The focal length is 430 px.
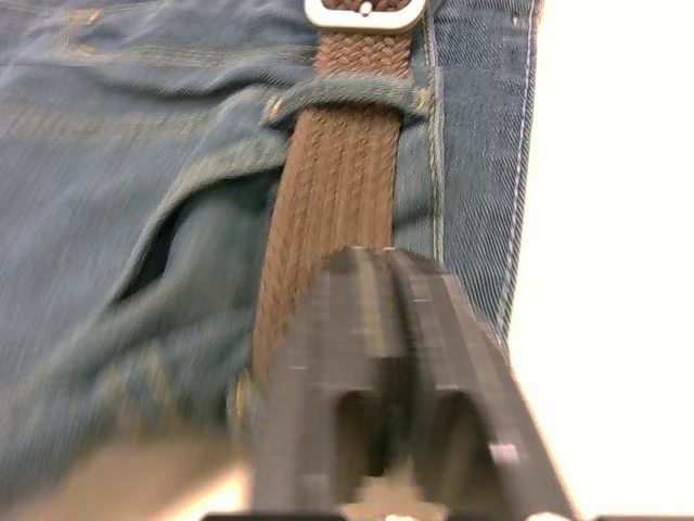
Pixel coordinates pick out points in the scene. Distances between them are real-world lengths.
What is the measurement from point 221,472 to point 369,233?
60mm

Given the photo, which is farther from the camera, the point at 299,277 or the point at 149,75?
the point at 149,75

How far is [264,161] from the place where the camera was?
114mm

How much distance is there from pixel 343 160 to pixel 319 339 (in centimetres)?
6.1

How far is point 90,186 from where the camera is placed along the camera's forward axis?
4.90 inches

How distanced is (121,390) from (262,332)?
0.03m

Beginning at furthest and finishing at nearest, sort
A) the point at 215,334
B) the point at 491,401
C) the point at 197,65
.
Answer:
the point at 197,65, the point at 215,334, the point at 491,401

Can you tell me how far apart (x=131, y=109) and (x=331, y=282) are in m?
0.12

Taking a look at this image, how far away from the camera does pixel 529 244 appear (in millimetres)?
122

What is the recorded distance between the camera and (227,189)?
11.1cm

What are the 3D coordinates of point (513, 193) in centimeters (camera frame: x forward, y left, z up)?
(12.1, -4.7, 1.8)

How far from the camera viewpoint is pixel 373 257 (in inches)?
3.06

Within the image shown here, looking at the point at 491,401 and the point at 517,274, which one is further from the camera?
the point at 517,274

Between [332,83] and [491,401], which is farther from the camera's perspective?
[332,83]

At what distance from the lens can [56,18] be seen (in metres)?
0.18

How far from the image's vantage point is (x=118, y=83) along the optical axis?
148 mm

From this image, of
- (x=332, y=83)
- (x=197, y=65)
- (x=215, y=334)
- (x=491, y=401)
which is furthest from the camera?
(x=197, y=65)

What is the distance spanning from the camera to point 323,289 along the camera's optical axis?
0.07 m

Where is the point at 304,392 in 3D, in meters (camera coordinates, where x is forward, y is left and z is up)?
(0.055, 0.005, -0.017)

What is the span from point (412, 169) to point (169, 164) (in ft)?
0.23

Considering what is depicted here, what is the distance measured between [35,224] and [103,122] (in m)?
0.04

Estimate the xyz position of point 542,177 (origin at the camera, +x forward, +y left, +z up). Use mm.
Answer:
(128, -59, 24)

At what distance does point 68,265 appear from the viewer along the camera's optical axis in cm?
10.8
